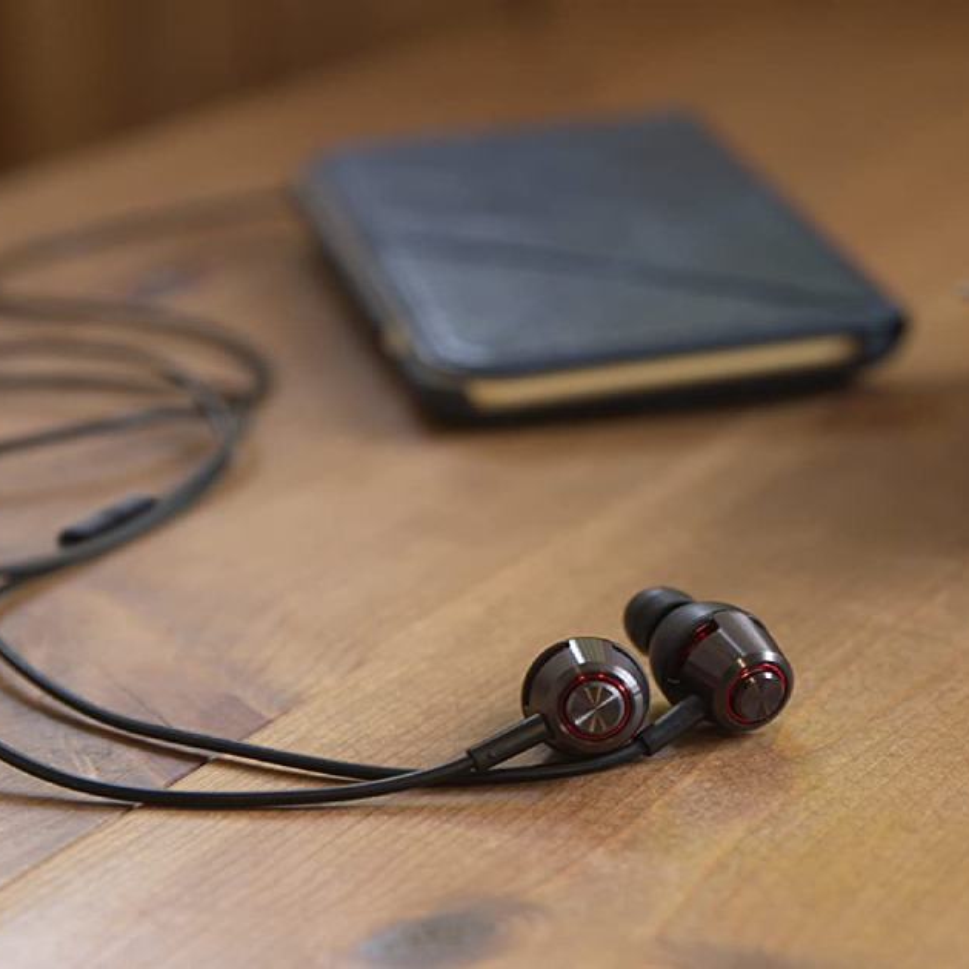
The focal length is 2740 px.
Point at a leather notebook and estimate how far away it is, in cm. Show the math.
Pixel: (586, 268)
Edges: (309, 219), (902, 317)
Size in pixels = √((902 − 309)² + (317 − 219)²) = 601 px
Physical size ≈ 11.9 cm
Depth = focal length × physical size / size in pixels = 2740 × 11.9 / 601 = 54.3 cm
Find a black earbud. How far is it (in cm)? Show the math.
Pixel: (711, 655)
Edges: (628, 602), (783, 708)
Size in pixels = √((783 − 628)² + (708 − 602)²) = 188 px
Physical size ≈ 2.6 cm
Depth = focal length × physical size / size in pixels = 2740 × 2.6 / 188 = 37.9 cm
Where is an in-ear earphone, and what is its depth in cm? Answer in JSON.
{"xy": [554, 686], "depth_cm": 37.4}
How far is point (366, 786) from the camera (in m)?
0.374
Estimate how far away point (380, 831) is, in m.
0.369
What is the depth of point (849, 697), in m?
0.395
